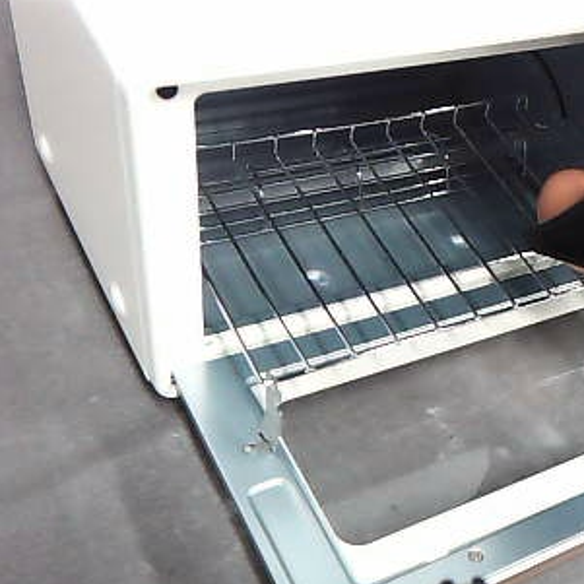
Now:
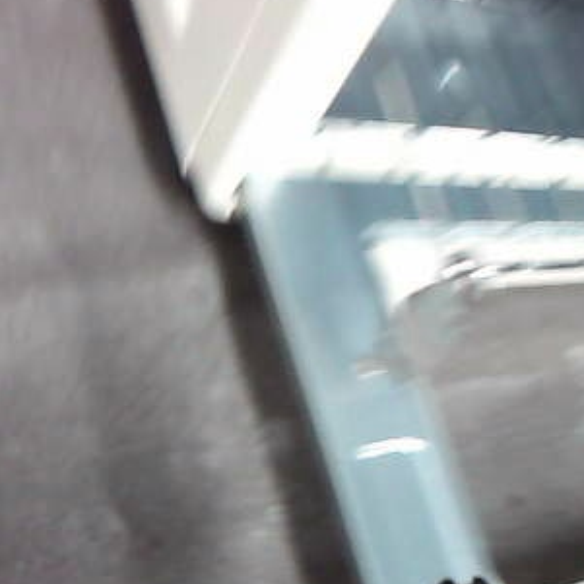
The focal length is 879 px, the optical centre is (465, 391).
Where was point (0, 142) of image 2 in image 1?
[63, 399]
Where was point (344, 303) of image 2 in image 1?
[239, 421]
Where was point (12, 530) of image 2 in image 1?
[97, 581]
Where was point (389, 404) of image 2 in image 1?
[268, 465]
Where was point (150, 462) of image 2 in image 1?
[163, 534]
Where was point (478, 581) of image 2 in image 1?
on the gripper
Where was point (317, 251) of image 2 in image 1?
[220, 399]
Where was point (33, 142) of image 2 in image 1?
[80, 394]
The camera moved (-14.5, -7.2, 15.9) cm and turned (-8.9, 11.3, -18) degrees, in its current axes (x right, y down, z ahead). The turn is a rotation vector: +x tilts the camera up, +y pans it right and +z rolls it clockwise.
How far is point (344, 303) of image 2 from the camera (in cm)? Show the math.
Match in image 1: (239, 421)
Lens distortion: small
Corrected for the turn = (239, 421) rotated by (8.9, -11.3, 18) degrees = (64, 176)
Disparity in x = 64 - 344 = -280 px
Pixels from centre = 64 - 465 = -401 px
Depth = (focal length * move right - pixels from centre * move ahead) / disparity = (879 * (-14.5) - (-401) * 15.9) / (-280) = (-12745.5 - (-6375.9)) / (-280) = -6369.6 / (-280) = 22.7 cm
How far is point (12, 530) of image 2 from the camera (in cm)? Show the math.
Match in image 1: (97, 581)
Lens distortion: small
Corrected for the turn = (97, 581) rotated by (8.9, -11.3, 18) degrees = (-145, 293)
Disparity in y = 293 - 530 = -237 px
Pixels from centre = 293 - 391 = -98 px
Depth = (focal length * move down - pixels from centre * move ahead) / disparity = (879 * (-7.2) - (-98) * 15.9) / (-237) = (-6328.8 - (-1558.2)) / (-237) = -4770.6 / (-237) = 20.1 cm
